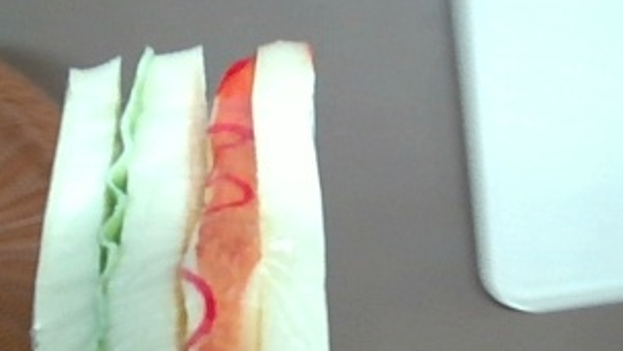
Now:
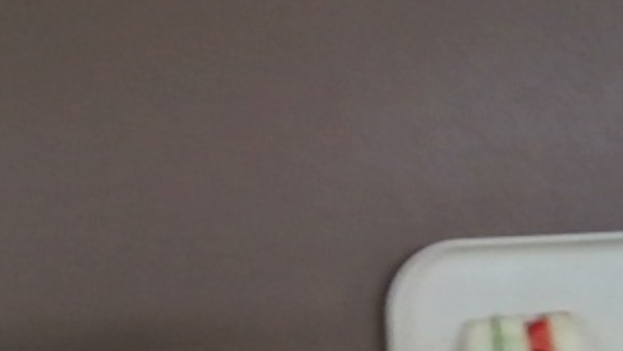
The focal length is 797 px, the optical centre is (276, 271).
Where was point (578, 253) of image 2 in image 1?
out of view
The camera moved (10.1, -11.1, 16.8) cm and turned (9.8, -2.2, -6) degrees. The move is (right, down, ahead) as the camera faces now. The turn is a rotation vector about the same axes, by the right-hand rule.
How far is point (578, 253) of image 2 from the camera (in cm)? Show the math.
In image 1: out of view, so can't triangulate
Estimated depth ~ 36.9 cm
